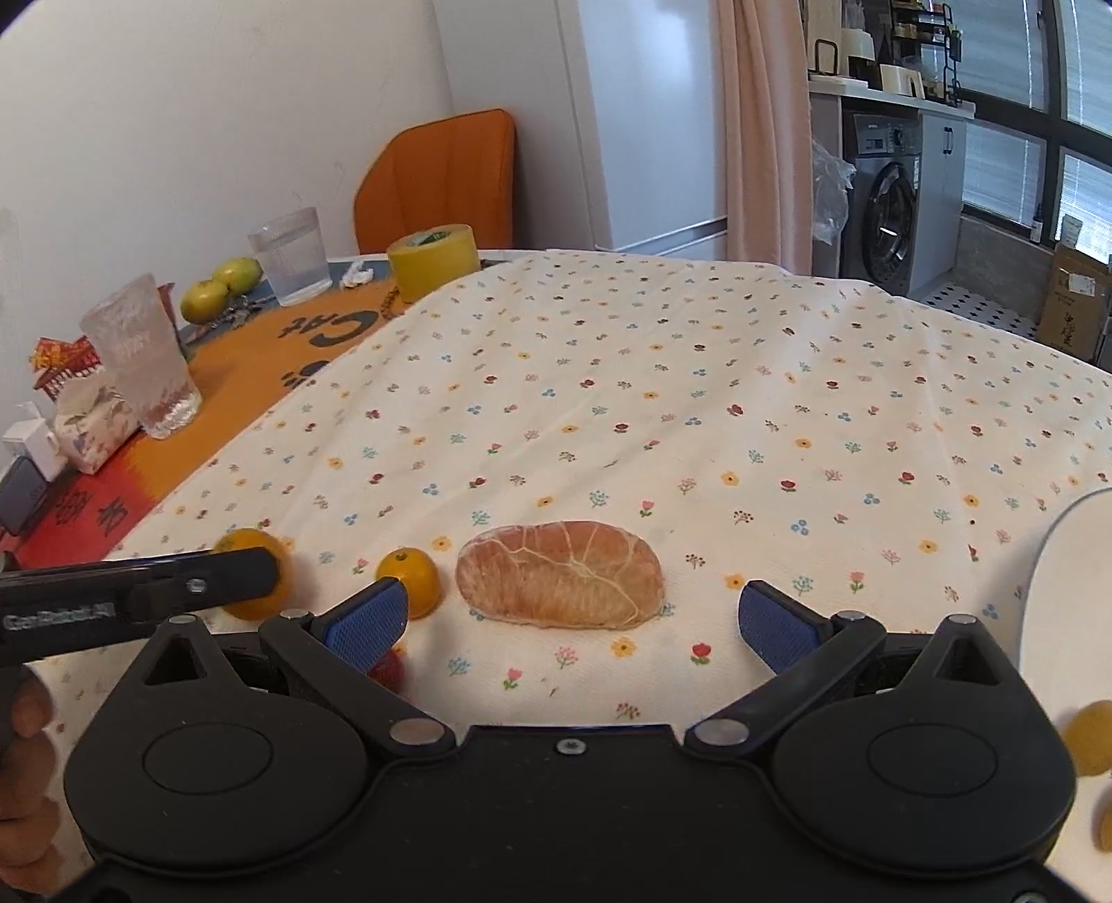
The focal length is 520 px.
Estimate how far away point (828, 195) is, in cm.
108.8
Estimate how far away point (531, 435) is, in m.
0.26
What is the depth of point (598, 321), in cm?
34.2
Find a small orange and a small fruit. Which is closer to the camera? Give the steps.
Small orange: pixel (411, 565), depth ≈ 17.7 cm
Small fruit: pixel (206, 299), depth ≈ 53.0 cm
Compare the depths: 17.7 < 53.0
Closer to the camera: small orange
